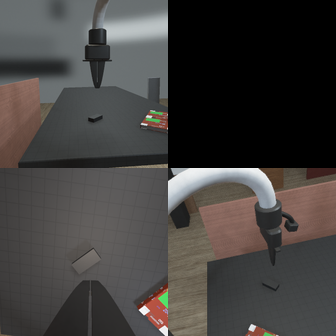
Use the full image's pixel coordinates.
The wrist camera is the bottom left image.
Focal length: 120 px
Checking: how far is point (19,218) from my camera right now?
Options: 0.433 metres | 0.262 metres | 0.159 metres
0.262 metres
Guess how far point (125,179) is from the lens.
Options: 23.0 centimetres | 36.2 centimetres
23.0 centimetres
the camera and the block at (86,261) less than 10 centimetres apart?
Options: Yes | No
No
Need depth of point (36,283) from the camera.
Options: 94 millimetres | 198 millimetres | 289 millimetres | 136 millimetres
289 millimetres
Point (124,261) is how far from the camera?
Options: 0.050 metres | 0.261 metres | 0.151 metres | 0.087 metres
0.261 metres
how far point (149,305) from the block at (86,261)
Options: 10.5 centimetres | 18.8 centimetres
18.8 centimetres
